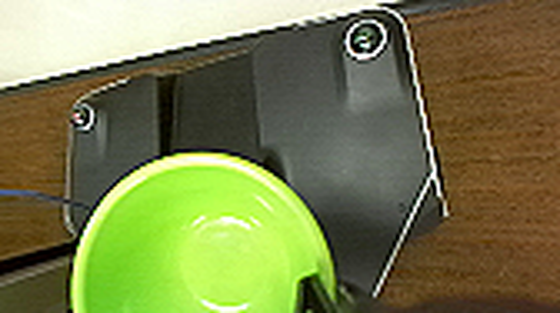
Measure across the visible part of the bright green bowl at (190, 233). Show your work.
Physical size ~ 12.4 cm
Opposite edges: (81, 233), (321, 233)
Size in pixels = 321 - 81 = 240 px
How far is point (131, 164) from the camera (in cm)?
54.4
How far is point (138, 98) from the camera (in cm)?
56.1
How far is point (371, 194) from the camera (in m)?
0.39
